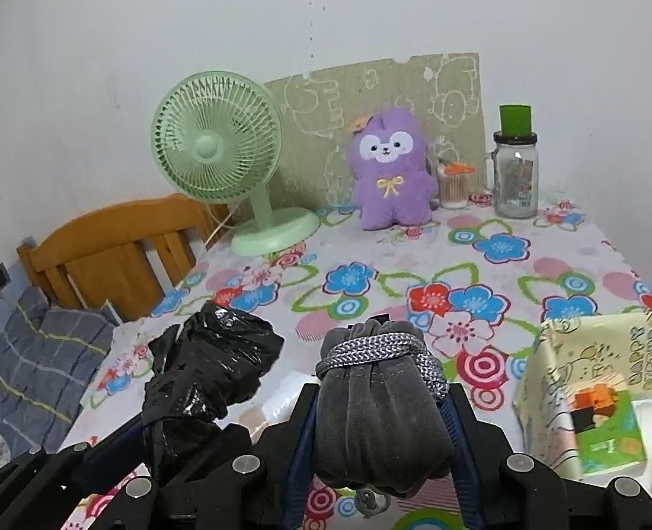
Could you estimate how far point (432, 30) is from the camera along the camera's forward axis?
53.6cm

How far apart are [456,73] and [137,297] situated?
0.972 meters

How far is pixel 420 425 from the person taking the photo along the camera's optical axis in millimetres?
90

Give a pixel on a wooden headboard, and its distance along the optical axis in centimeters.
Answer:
[111, 251], 89.9 centimeters

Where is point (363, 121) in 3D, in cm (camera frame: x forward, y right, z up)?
(62.0, 6.0, 25.9)

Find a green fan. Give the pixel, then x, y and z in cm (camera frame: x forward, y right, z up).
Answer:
[219,156], at (50.1, -15.7, 15.8)

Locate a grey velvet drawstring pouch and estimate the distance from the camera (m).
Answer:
(378, 422), 0.093 m

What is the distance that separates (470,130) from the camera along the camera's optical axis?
2.005 ft

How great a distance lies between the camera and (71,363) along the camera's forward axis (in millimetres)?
772

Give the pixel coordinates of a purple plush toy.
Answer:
(390,173)

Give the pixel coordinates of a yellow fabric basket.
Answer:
(562, 363)

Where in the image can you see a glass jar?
(514, 180)

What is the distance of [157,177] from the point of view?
0.791m

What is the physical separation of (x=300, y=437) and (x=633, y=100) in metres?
0.804

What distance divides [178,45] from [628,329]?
85.5 centimetres

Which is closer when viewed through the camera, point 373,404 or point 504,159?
point 373,404

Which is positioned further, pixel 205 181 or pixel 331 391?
pixel 205 181

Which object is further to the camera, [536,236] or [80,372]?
[80,372]

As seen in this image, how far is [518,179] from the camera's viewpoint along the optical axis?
0.495m

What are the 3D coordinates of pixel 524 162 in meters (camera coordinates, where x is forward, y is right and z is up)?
(0.483, 0.294, 0.164)

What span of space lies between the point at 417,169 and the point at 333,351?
514 mm

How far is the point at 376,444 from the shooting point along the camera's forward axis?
89 millimetres

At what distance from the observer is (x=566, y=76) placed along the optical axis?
503mm
